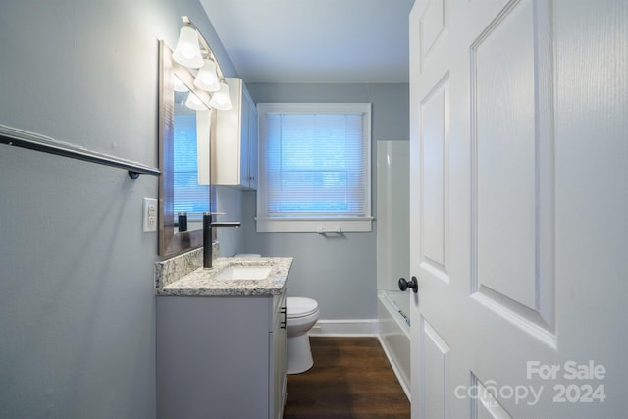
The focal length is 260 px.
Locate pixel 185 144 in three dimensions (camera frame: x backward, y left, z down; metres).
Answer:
(-1.34, 0.65, -0.33)

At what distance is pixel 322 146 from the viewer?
255cm

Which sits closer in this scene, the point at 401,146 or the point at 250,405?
the point at 250,405

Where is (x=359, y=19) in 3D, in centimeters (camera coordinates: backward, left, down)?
(-172, -30, -124)

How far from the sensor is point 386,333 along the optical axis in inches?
87.2

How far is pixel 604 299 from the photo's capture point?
34 cm

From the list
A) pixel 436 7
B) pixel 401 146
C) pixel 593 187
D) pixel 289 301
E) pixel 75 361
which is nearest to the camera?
pixel 593 187

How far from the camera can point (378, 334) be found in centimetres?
248

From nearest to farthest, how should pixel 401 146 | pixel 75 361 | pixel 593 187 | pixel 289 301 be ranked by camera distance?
pixel 593 187 → pixel 75 361 → pixel 289 301 → pixel 401 146

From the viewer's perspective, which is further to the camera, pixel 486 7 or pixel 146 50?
pixel 146 50

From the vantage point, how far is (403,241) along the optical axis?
8.33 feet

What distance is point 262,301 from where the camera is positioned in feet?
3.51

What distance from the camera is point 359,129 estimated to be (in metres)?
2.56

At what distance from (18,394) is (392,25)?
2360mm

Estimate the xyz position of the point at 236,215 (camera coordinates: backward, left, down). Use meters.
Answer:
(-2.38, 0.69, 0.05)

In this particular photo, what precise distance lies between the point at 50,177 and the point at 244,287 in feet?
2.27

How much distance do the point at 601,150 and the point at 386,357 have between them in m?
2.21

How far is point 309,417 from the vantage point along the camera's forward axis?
1.53m

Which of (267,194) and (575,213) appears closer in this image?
(575,213)

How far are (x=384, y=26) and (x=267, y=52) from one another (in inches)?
35.0

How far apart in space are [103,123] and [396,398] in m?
2.06

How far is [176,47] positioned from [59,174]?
0.87 meters

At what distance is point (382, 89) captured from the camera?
8.39 ft
